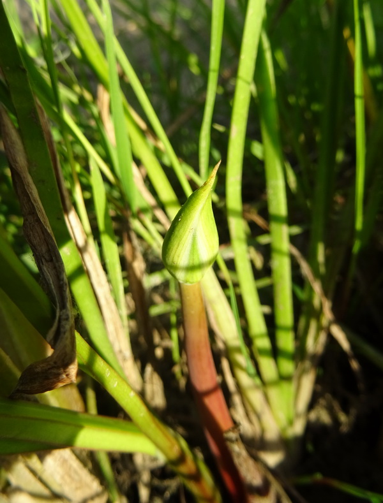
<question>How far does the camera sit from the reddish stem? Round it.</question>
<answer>Its depth is about 0.20 m.</answer>
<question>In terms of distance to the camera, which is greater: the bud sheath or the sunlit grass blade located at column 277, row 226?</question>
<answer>My answer is the sunlit grass blade.</answer>
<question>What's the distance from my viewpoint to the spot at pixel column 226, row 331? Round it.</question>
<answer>The camera is 0.22 m from the spot at pixel column 226, row 331.</answer>
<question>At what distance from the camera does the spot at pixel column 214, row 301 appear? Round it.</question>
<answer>About 0.21 m.</answer>
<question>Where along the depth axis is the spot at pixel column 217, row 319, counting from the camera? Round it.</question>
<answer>Estimated at 0.22 m.</answer>
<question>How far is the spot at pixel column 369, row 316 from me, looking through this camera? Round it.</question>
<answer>Around 0.28 m.</answer>
